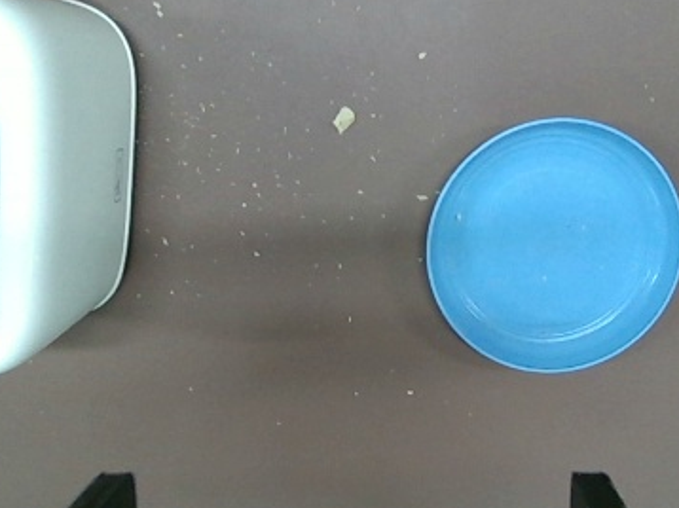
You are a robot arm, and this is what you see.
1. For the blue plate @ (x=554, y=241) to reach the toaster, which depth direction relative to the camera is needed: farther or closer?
Closer
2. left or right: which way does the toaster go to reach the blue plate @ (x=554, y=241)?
Right
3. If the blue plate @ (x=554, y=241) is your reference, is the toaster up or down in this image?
Up
